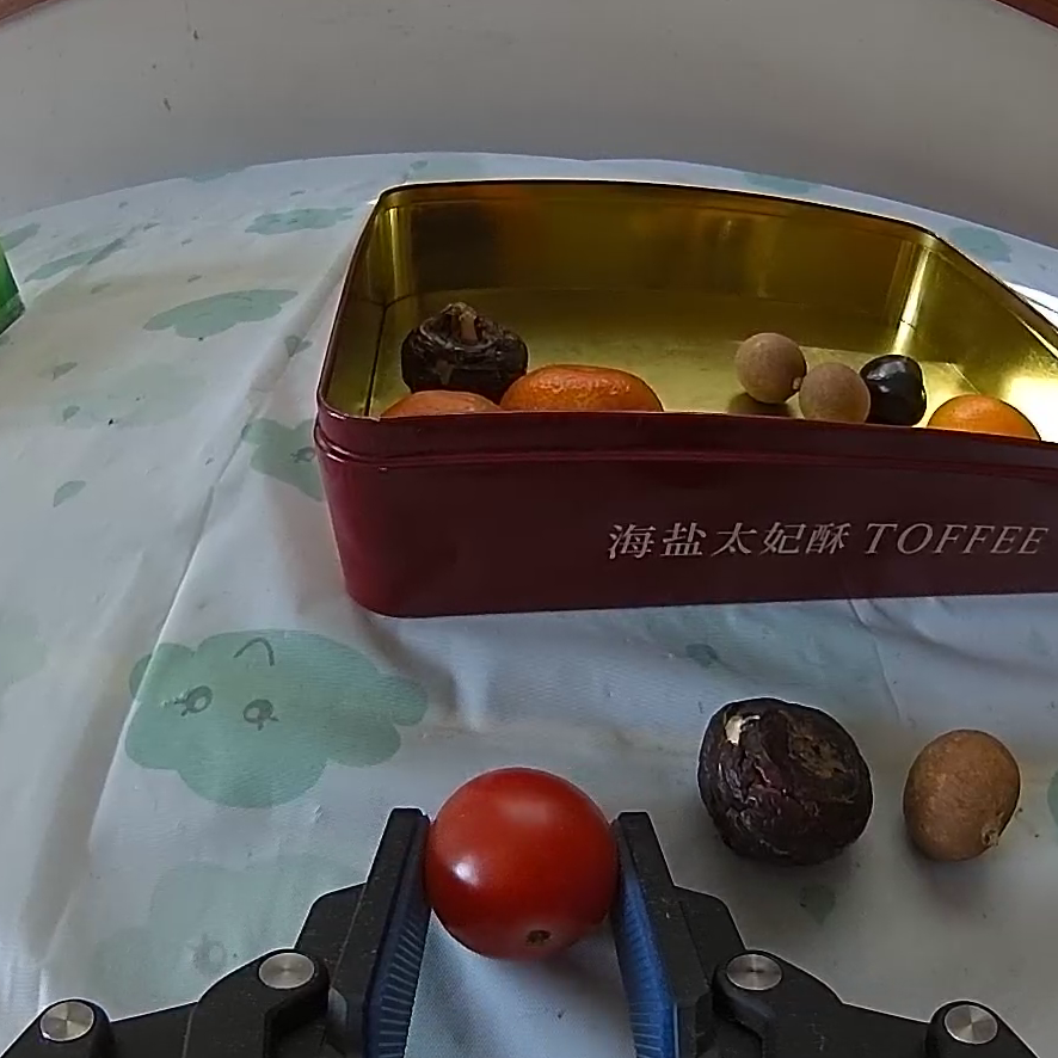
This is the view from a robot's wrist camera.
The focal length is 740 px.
Operator: Starting from the middle of the photo, should the arm slide right or left to avoid the toffee tin located at column 751, row 547?
Robot: left
Operator: Sliding the toffee tin located at column 751, row 547 straight sideways out of the frame, which way is the shorter trip, left or right?
Robot: right
